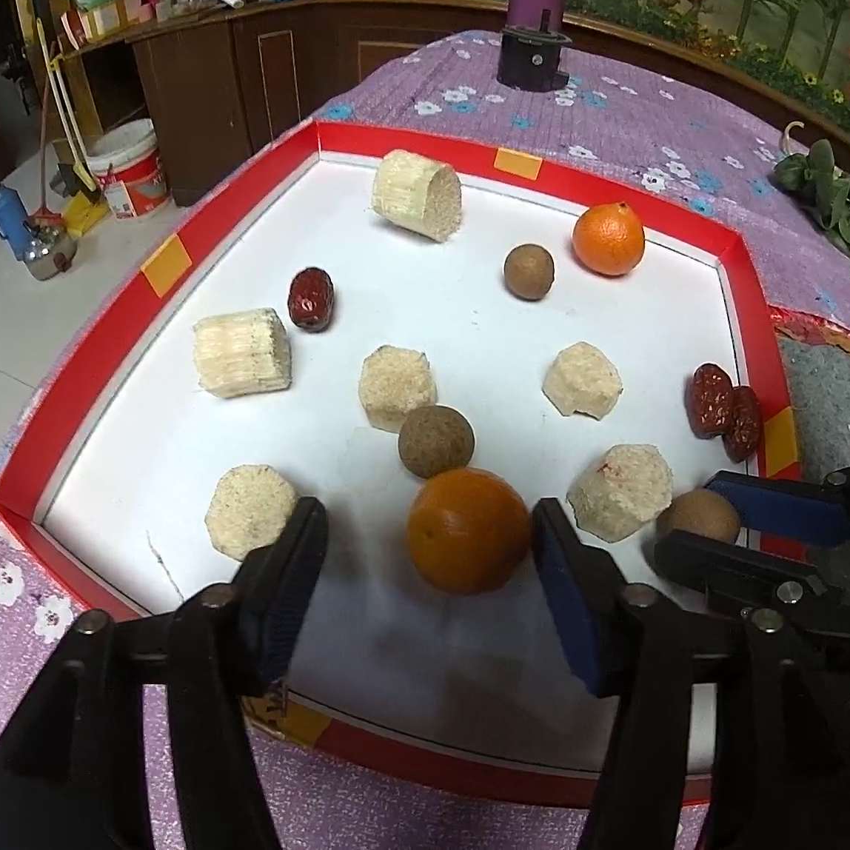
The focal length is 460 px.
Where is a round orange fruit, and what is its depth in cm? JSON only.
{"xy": [469, 527], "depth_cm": 10.2}
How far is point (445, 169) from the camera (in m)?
0.186
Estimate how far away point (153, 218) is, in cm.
143.3
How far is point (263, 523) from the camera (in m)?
0.114
